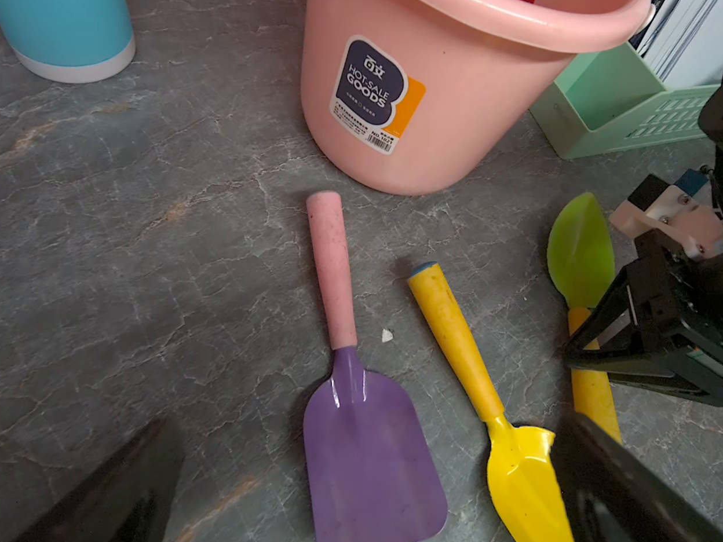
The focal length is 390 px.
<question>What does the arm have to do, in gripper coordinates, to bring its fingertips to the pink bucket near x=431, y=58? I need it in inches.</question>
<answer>right 1.3, up 2.5 and forward 6.1</answer>
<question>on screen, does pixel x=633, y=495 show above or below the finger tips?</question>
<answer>below</answer>
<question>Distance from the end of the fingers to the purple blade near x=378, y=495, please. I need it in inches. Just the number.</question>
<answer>6.0</answer>
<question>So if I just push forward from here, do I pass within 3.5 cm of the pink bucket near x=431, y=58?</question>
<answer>no</answer>
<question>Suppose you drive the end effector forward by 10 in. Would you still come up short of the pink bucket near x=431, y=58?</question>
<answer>no</answer>
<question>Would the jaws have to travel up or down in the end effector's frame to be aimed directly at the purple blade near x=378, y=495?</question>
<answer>down</answer>
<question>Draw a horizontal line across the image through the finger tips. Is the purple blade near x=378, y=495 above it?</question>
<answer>no</answer>
